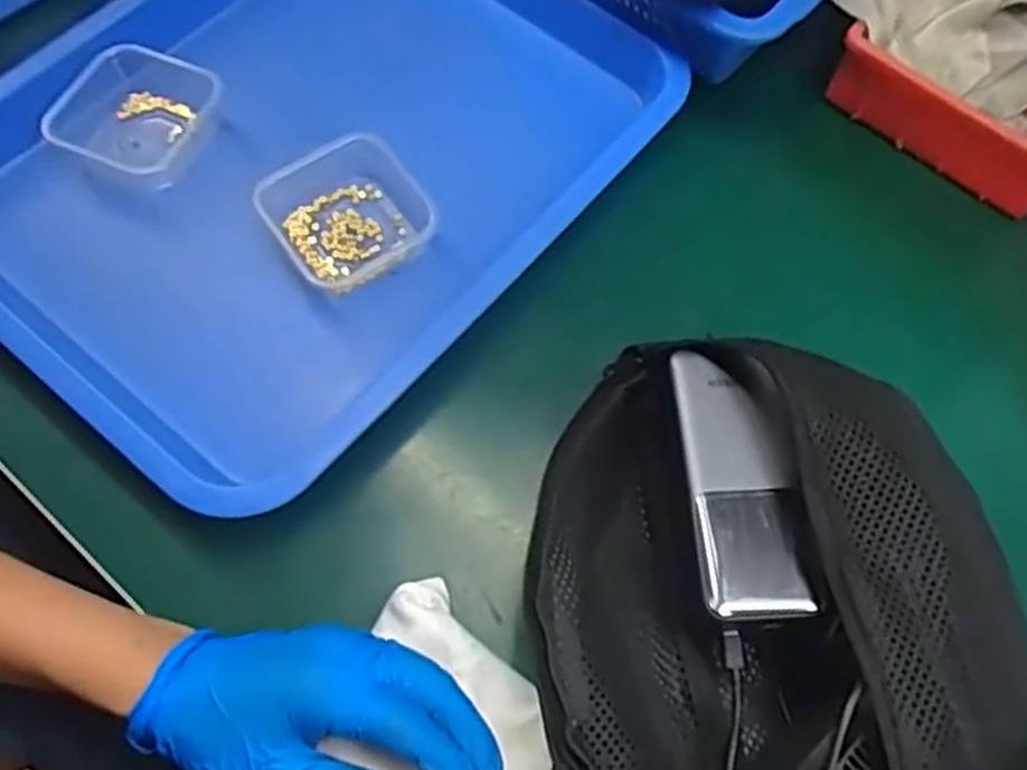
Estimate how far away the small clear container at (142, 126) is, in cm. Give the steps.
Opposite edges: (173, 56), (95, 174)
Actual size ≈ 8.2 cm
Size in pixels = √((173 − 95)² + (174 − 56)²) = 141 px
Focal length ≈ 880 px
Distance = focal length × actual size / size in pixels = 880 × 8.2 / 141 = 51.2 cm
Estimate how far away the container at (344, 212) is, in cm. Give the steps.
Opposite edges: (286, 255), (409, 173)
Actual size ≈ 8.2 cm
Size in pixels = √((409 − 286)² + (255 − 173)²) = 148 px
Distance = focal length × actual size / size in pixels = 880 × 8.2 / 148 = 48.8 cm
